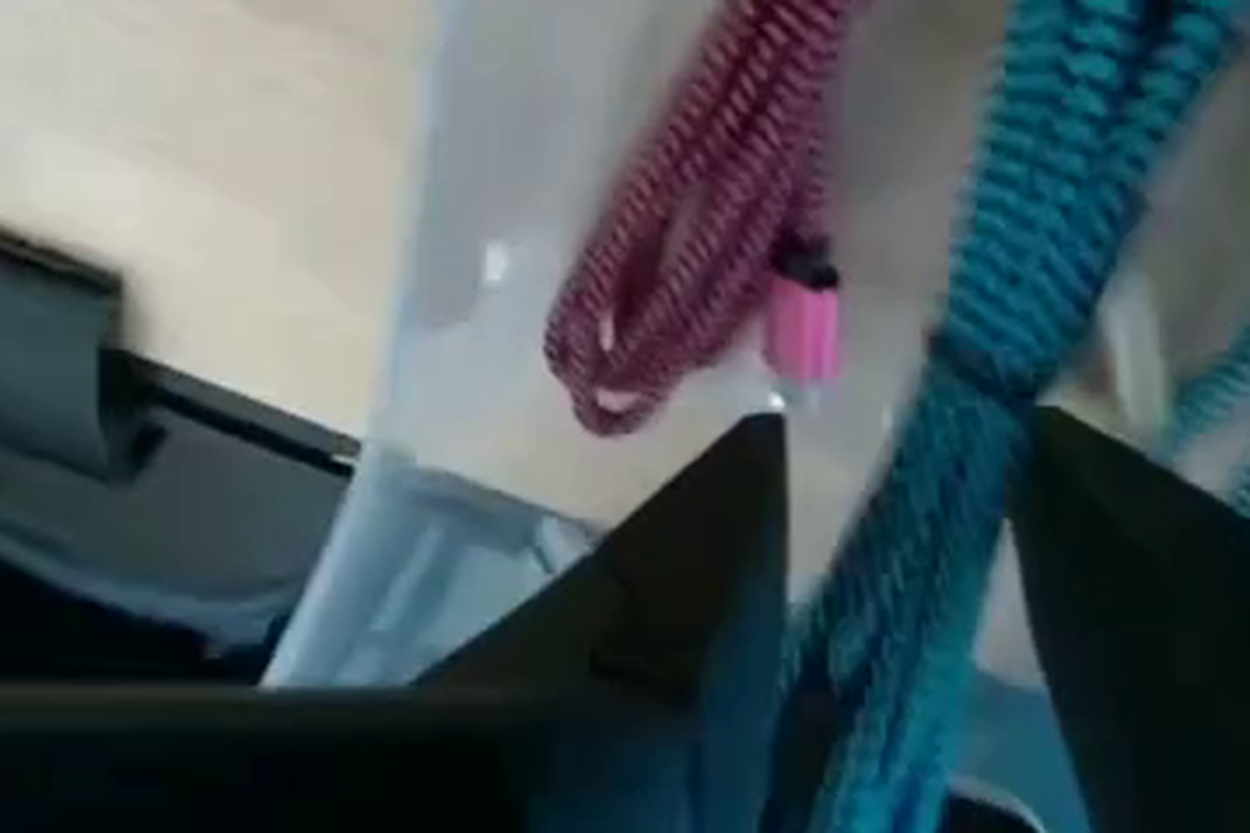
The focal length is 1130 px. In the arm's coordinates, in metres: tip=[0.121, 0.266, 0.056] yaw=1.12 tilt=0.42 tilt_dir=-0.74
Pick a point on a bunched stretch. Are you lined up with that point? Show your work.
Bunched stretch: at (954, 411)
Spot straight below the gripper: (895, 455)
Gap right in the image ≈ 0.005 m
Gap up in the image ≈ 0.006 m
Image right, in the arm's axes = (cos(yaw), sin(yaw)) = (cos(1.12), sin(1.12)) = (0.436, 0.900)
Image up, in the arm's axes = (-sin(yaw), cos(yaw)) = (-0.900, 0.436)
Move = gap right × image right + gap up × image up = 0.005 × (0.436, 0.900) + 0.006 × (-0.900, 0.436) = (-0.003, 0.007) m
New position = tip + move = (0.121, 0.266) + (-0.003, 0.007) = (0.118, 0.273) m
Distance to move = √((-0.003)² + 0.007²) = 0.008 m
Lined up (within 0.02 m)? 0.008 < 0.02, so yes
